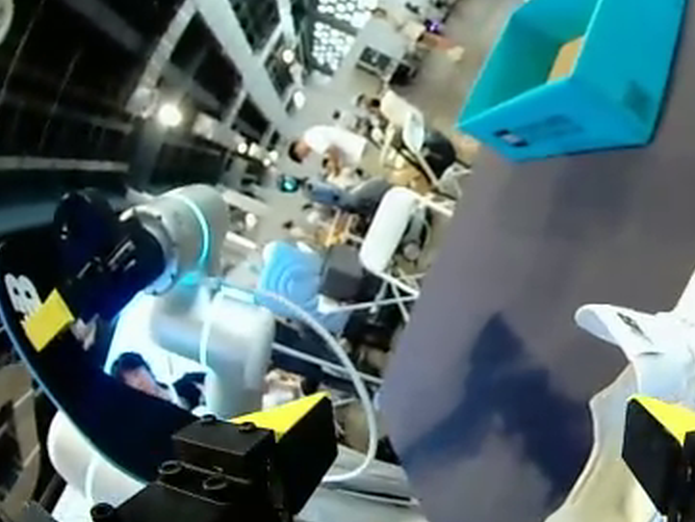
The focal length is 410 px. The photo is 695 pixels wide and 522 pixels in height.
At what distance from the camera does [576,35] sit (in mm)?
624

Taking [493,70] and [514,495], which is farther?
[493,70]

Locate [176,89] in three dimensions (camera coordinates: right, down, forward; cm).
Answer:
(-332.2, -292.5, 645.2)

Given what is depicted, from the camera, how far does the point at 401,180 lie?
2606 millimetres

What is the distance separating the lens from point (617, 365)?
327 millimetres

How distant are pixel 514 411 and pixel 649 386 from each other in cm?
35.2

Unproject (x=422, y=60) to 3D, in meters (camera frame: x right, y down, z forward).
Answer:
(1.125, -3.521, 6.452)

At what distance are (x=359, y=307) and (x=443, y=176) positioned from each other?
1033 millimetres

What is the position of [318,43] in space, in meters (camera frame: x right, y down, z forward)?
(-0.850, -4.247, 7.313)

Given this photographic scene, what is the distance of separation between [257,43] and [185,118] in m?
2.044

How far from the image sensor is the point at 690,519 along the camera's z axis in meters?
0.047

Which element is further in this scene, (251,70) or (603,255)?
(251,70)

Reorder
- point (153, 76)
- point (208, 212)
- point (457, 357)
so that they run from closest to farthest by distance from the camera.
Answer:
point (208, 212)
point (457, 357)
point (153, 76)

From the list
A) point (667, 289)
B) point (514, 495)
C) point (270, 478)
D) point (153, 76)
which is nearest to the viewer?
point (270, 478)

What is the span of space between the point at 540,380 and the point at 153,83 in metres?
7.114

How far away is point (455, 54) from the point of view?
17.301 ft

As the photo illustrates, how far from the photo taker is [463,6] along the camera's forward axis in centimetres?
572.0

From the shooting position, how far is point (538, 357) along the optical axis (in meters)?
0.459

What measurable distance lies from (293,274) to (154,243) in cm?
283.5

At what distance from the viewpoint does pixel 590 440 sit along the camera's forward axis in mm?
324

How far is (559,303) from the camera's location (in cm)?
45.4

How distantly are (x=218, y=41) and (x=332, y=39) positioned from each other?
7.460 feet
